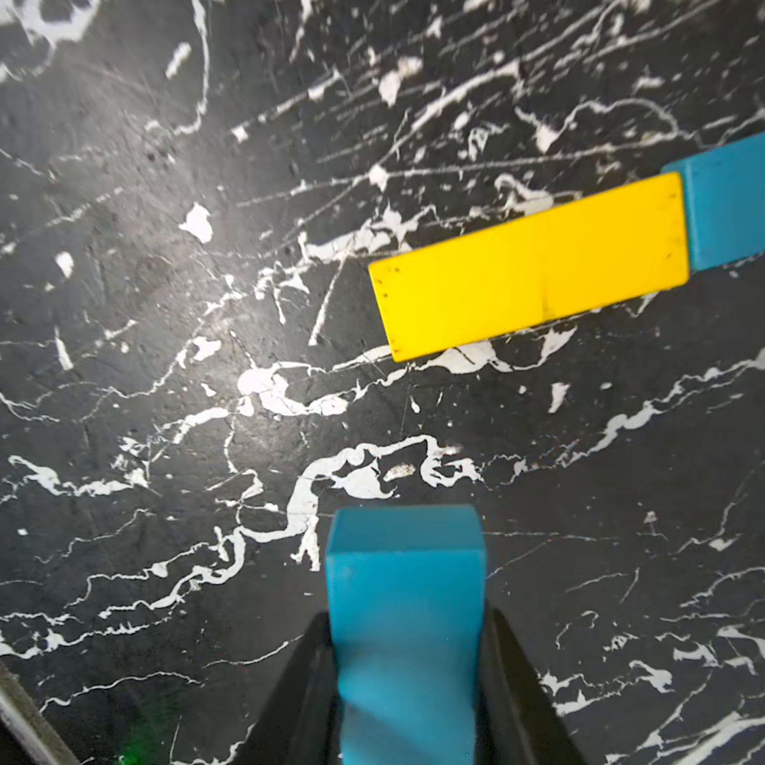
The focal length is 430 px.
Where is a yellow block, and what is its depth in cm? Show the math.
Pixel: (600, 250)
Endpoints: (380, 310), (685, 225)
Apparent size = sqrt((685 - 380)^2 + (310 - 225)^2) = 317 px
Actual size: about 9.1 cm
Depth = focal length * actual size / apparent size = 430 * 9.1 / 317 = 12.3 cm
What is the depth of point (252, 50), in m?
0.13
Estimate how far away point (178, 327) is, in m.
0.15
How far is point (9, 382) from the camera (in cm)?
16.3
